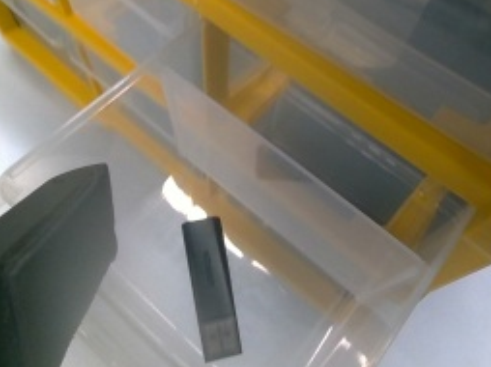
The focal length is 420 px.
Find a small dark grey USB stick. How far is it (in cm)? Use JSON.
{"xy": [203, 244], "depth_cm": 19.1}
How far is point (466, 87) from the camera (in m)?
0.110
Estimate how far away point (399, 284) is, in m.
0.137
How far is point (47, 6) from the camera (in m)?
0.264
